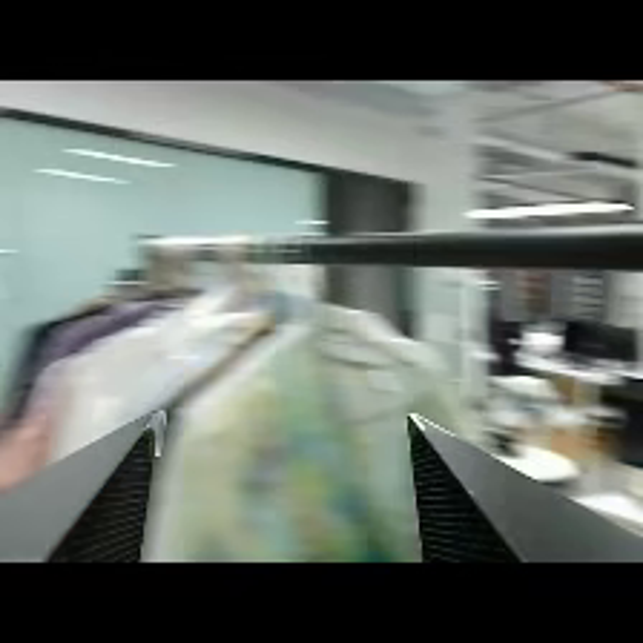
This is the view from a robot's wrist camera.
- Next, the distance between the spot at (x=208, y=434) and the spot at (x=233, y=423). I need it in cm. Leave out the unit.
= 2.8
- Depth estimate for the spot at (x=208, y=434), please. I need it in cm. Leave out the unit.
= 62.1
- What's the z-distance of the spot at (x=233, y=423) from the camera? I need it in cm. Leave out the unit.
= 63.3
